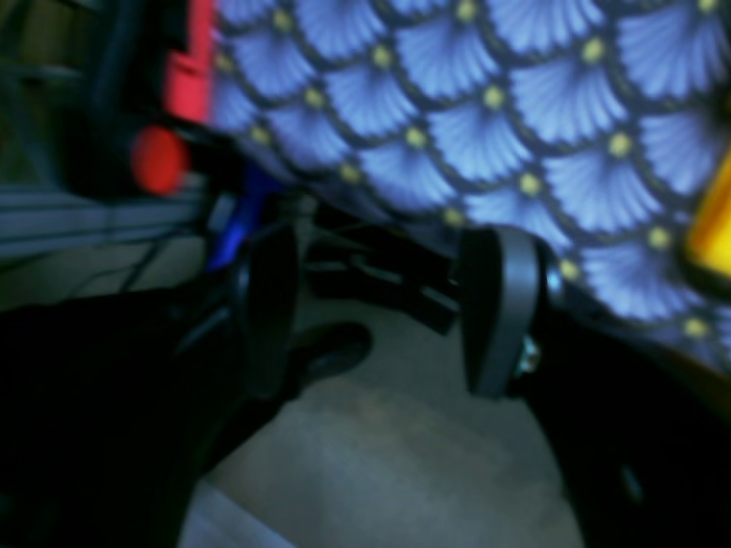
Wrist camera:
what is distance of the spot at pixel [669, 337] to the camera It's roughly 11.9 cm from the lens.
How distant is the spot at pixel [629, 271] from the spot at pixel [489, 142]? 5.7 cm or so.
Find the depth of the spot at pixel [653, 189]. 11.5 cm, roughly.
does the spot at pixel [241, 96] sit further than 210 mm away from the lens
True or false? False.
